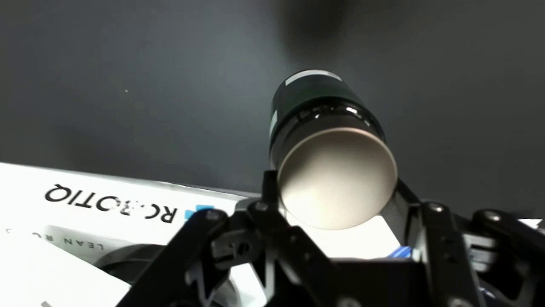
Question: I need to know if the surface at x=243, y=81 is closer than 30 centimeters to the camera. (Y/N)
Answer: N

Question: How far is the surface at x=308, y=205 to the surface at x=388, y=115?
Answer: About 27 centimeters

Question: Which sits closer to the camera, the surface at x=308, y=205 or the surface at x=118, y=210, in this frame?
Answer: The surface at x=308, y=205

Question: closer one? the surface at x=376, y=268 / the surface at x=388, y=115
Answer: The surface at x=376, y=268

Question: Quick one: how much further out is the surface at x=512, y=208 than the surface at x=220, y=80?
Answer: About 10 centimeters

